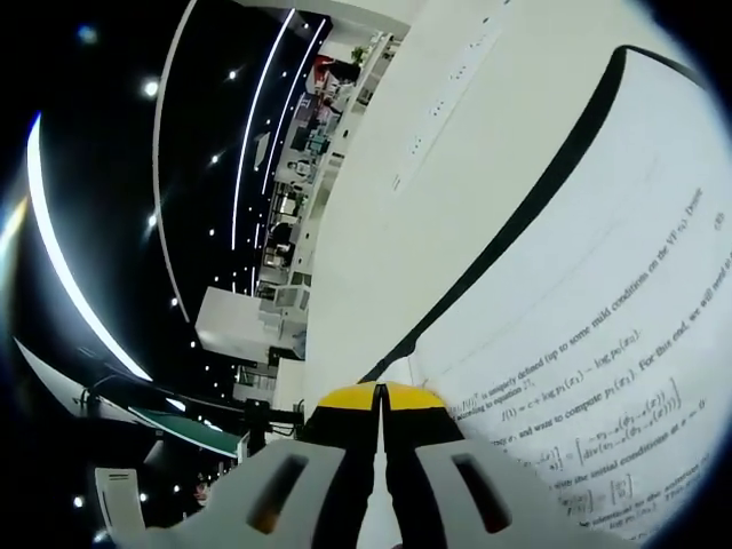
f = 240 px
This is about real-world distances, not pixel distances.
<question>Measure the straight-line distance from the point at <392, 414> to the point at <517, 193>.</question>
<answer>0.100 metres.</answer>
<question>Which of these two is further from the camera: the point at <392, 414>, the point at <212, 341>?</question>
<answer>The point at <212, 341>.</answer>
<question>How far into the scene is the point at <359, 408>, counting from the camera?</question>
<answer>0.079 metres.</answer>
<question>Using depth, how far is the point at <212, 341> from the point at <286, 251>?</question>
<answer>2.316 metres.</answer>
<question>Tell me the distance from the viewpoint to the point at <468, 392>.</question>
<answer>0.078 metres.</answer>
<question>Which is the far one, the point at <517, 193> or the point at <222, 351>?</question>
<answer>The point at <222, 351>.</answer>
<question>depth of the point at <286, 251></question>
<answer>4.449 metres.</answer>
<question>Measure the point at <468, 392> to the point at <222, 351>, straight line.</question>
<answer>5.070 metres.</answer>
